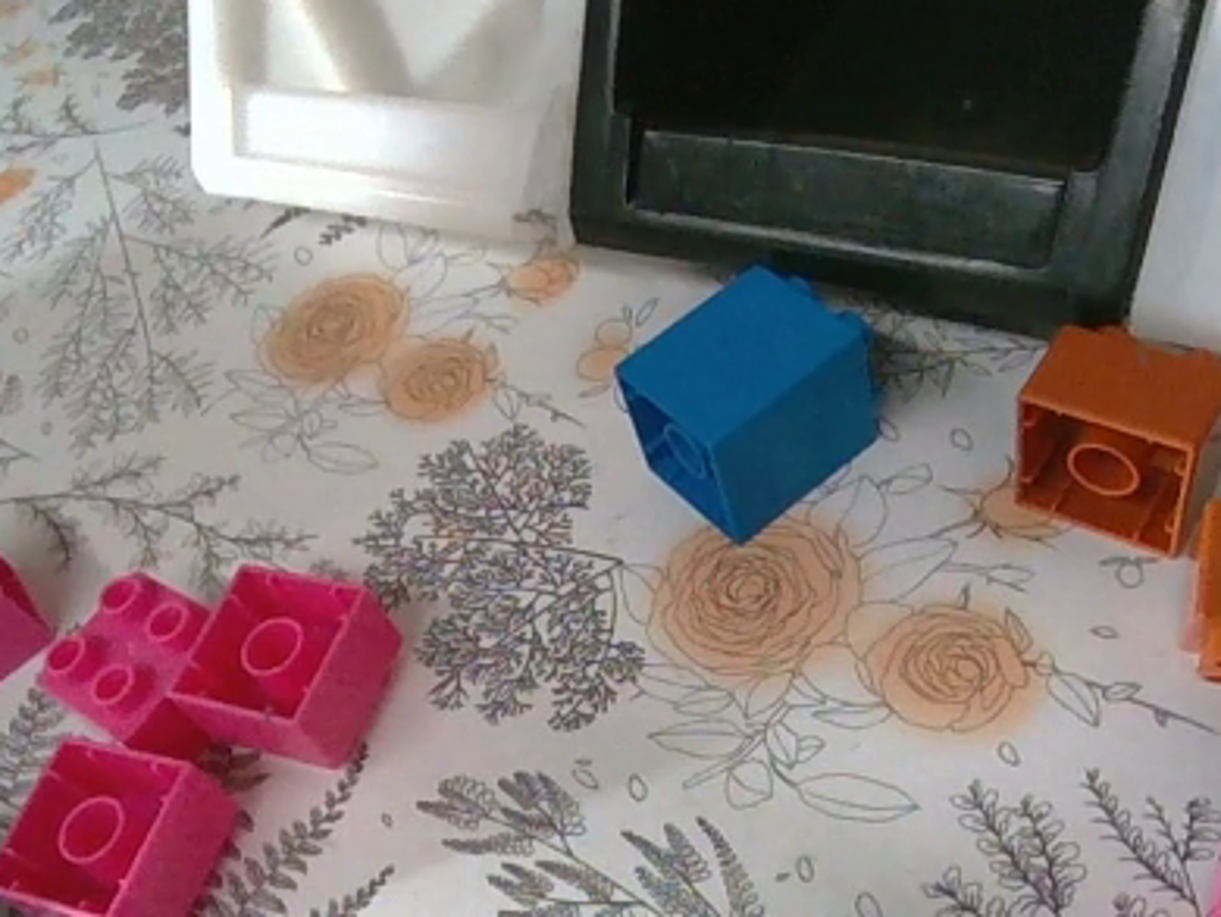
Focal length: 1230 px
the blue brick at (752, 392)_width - 5 centimetres
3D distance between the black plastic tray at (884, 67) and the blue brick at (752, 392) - 14 centimetres
